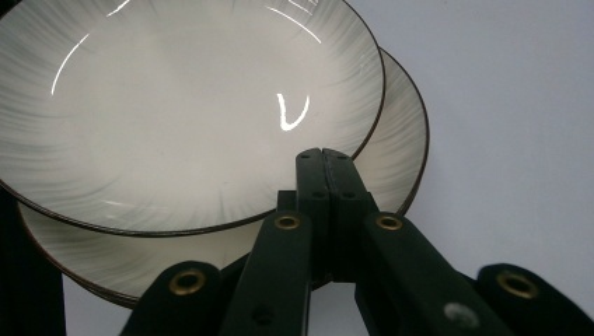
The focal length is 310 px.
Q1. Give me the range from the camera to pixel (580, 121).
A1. 187 mm

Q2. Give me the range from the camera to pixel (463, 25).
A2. 261 mm

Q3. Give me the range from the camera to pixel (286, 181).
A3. 144 mm

